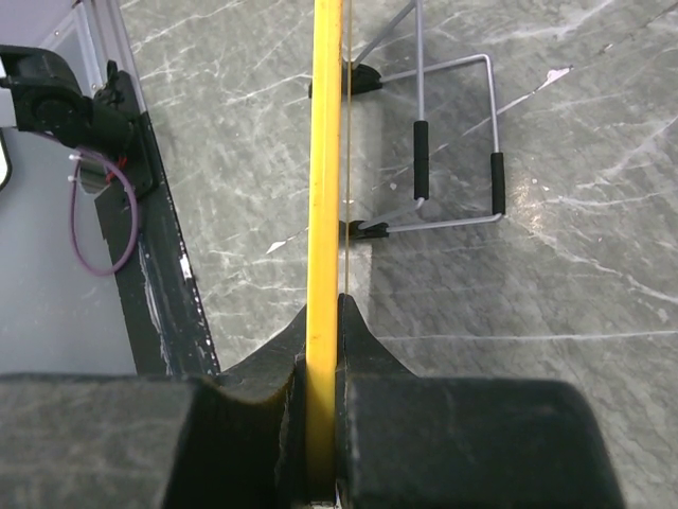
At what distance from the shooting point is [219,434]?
3.9 cm

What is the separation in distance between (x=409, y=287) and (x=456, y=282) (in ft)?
0.14

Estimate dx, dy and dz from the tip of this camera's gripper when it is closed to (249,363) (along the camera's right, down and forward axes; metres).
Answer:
(-0.015, 0.005, -0.062)

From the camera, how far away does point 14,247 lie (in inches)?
25.62

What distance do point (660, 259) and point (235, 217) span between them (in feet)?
1.29

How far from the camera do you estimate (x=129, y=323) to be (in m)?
0.51

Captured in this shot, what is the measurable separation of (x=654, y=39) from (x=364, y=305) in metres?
0.31

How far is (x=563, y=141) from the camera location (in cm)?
33.3

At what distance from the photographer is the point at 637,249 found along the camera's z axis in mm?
302

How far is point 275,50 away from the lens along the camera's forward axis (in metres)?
0.48

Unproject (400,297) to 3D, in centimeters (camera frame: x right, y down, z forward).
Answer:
(4.8, 4.0, 37.4)

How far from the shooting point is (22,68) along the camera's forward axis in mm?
433

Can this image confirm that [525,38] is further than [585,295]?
Yes

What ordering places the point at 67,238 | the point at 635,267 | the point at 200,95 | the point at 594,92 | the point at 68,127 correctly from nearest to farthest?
1. the point at 635,267
2. the point at 594,92
3. the point at 68,127
4. the point at 200,95
5. the point at 67,238

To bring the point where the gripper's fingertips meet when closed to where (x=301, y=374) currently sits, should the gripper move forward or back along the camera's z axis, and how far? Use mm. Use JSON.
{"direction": "back", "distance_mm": 64}

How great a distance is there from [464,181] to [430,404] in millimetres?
352

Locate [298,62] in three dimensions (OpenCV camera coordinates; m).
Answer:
(-0.055, -0.211, 0.460)

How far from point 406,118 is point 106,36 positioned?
1.704 ft

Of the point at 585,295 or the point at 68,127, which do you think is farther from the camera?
the point at 68,127

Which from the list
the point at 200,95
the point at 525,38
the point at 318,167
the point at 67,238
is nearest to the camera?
the point at 318,167

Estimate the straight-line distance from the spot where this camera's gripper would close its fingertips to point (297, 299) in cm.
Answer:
27.6

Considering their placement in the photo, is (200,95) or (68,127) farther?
(200,95)

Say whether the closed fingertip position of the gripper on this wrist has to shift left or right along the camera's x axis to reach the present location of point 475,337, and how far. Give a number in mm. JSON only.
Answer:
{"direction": "right", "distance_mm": 111}

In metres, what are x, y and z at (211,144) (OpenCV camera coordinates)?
(-0.164, -0.130, 0.500)

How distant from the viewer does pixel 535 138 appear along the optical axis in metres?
0.34

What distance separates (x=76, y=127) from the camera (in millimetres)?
476

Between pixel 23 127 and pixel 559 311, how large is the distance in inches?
21.97
